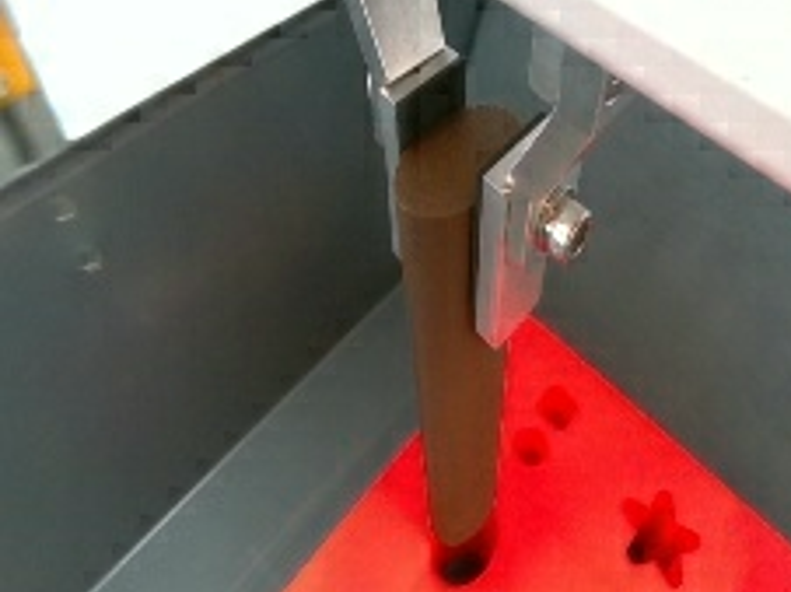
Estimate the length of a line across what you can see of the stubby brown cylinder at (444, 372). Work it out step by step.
Real span ≈ 13.4 cm
Endpoints: (436, 533), (458, 113)
Span in pixels = √((458 − 436)² + (533 − 113)²) = 421 px
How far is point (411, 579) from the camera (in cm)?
24.9
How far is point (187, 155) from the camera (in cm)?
26.1
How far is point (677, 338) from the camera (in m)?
0.313
